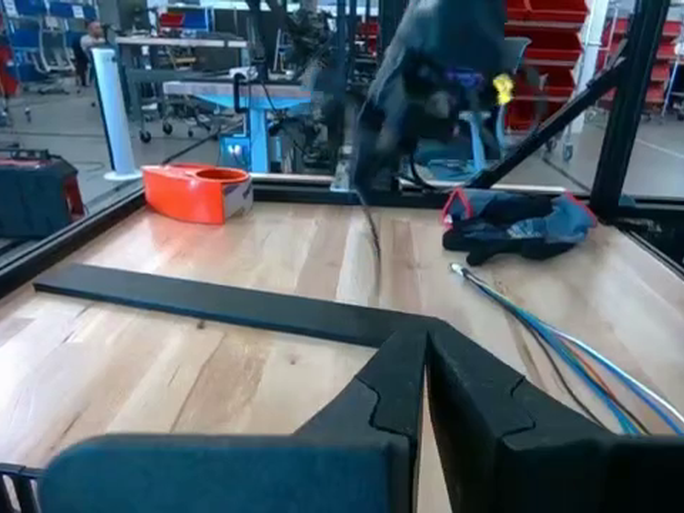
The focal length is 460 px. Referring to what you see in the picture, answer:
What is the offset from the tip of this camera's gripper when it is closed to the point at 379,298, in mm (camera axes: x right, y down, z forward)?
(20, 23, 369)

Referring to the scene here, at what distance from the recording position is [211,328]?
42.8 cm

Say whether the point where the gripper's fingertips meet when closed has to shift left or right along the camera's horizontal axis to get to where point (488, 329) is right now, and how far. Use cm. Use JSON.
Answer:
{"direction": "right", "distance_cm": 11.7}

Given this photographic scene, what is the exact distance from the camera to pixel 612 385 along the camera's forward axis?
0.345 m

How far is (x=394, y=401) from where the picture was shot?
65mm

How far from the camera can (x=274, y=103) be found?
7.639 ft

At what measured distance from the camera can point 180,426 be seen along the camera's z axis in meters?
0.318

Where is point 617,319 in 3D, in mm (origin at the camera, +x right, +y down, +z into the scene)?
(274, 63, 434)

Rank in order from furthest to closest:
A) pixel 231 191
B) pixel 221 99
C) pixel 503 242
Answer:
pixel 221 99, pixel 231 191, pixel 503 242

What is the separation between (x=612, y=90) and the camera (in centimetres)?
72.7

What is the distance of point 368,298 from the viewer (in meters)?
0.478

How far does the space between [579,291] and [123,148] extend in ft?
11.536

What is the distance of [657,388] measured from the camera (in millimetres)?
340

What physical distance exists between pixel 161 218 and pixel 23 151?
283.1 cm

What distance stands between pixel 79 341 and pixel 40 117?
17.100 feet

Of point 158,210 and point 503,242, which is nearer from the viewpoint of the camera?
point 503,242

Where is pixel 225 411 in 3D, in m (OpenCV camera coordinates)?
(-0.081, 0.109, 0.331)

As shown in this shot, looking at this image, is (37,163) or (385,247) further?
(37,163)

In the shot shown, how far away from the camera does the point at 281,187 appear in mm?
785

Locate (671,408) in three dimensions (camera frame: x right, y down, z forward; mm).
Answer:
(245, 113, 319)

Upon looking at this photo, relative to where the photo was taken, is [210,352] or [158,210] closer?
[210,352]

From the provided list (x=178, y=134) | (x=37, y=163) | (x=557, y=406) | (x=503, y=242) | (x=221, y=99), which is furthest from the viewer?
(x=178, y=134)

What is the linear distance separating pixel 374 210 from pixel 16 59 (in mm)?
4831

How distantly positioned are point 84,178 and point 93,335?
143.34 inches

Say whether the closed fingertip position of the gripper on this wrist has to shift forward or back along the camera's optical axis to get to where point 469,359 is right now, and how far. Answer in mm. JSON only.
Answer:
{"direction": "back", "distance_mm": 29}

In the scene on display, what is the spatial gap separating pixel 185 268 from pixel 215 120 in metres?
4.279

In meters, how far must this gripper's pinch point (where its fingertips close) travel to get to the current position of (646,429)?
0.291
